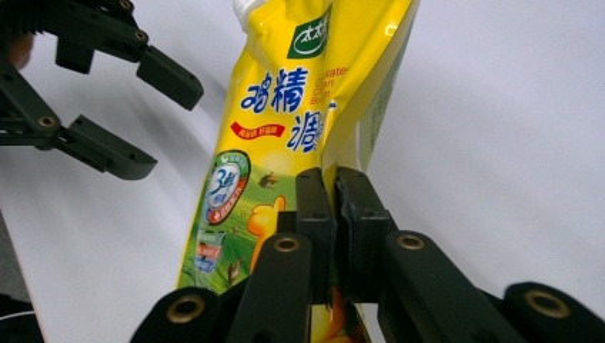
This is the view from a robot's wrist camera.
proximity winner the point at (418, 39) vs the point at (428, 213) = The point at (428, 213).
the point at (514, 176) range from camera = 7.3 inches.
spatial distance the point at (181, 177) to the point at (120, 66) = 5.4 inches.
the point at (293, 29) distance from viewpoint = 6.4 inches.
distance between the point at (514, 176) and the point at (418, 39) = 4.9 inches.
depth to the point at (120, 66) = 10.8 inches.
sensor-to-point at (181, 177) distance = 8.6 inches.
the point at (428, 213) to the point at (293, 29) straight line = 5.1 inches.
